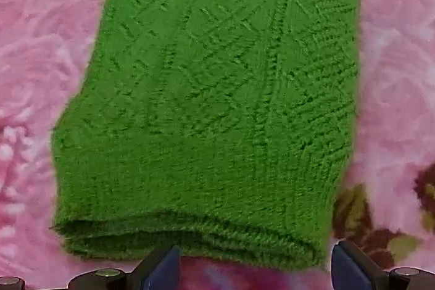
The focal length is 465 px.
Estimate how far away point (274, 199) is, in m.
0.230
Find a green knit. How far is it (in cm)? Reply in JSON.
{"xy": [215, 108], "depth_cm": 26.1}
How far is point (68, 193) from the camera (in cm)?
24.3
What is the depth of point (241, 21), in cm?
31.1
